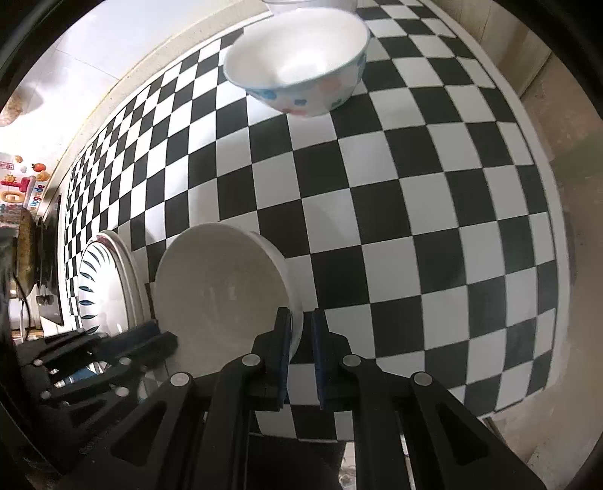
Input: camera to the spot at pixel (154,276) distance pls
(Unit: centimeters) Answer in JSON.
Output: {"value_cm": 24}
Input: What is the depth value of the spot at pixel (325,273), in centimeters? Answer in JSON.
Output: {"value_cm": 18}
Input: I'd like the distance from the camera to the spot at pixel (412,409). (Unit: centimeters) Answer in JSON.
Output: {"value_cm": 5}
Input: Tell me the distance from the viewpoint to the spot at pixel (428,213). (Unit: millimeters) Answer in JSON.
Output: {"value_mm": 160}
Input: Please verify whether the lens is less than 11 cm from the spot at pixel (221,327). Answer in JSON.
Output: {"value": false}
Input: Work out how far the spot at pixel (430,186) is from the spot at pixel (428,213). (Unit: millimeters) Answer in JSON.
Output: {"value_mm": 23}
